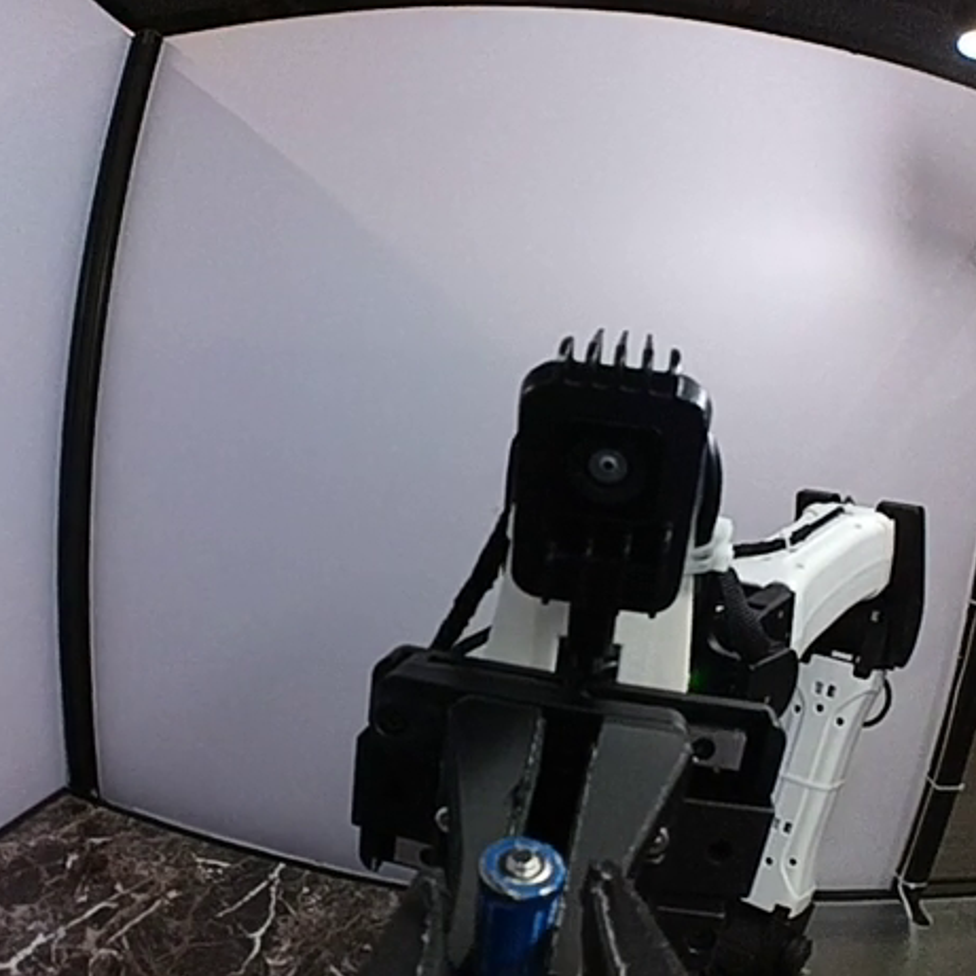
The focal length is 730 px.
Question: From fingertips to the blue battery at pixel <523, 875>, what's the distance, in m? Just the number.
Answer: 0.016

